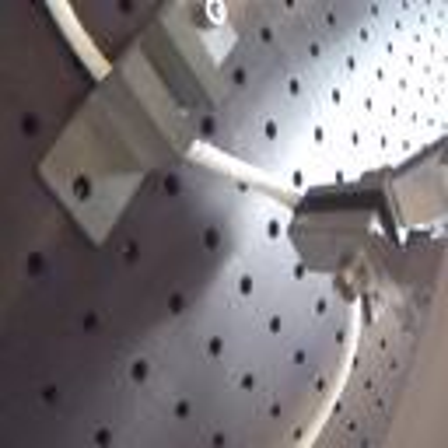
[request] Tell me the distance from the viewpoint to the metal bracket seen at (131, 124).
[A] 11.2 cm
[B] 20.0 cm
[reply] A
